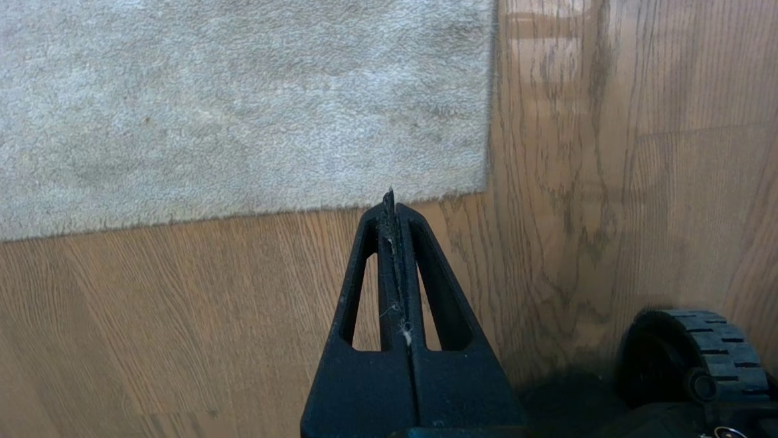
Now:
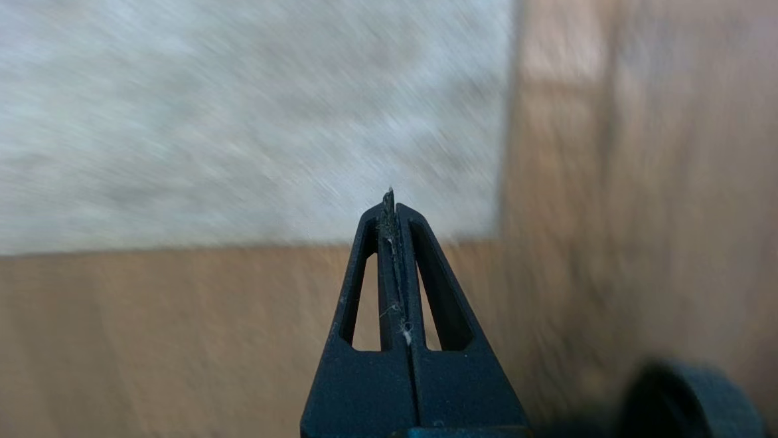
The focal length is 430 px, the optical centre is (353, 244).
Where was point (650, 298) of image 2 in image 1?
[646, 244]
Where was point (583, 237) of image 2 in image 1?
[576, 185]
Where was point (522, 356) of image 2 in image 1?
[518, 313]
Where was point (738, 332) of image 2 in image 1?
[736, 274]
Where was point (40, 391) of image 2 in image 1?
[30, 381]
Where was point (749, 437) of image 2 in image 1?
[750, 376]
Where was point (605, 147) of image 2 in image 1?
[595, 87]
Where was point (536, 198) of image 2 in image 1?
[525, 147]
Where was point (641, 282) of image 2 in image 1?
[637, 229]
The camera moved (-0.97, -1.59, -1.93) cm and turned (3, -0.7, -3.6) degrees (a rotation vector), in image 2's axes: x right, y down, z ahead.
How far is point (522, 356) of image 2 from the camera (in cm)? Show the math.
Match in image 1: (518, 313)
Lens distortion: small
With the camera's turn undone = (518, 313) rotated by (-3, 0.7, 3.6) degrees = (520, 347)
Parallax in y = 347 - 356 = -9 px, too small to triangulate
Depth by eye ≈ 53.0 cm
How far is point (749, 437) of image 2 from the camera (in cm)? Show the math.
Match in image 1: (750, 376)
Lens distortion: small
With the camera's turn undone = (750, 376) rotated by (-3, 0.7, 3.6) degrees = (758, 429)
Parallax in x = 758 - 749 = 9 px, too small to triangulate
Depth by eye ≈ 40.0 cm
